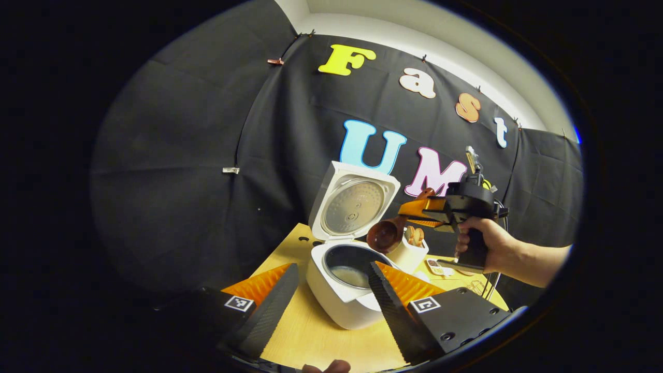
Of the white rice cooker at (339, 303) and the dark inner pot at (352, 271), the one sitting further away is the dark inner pot.
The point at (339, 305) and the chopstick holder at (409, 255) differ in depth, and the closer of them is the point at (339, 305).
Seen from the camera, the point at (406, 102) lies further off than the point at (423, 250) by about 189 mm.
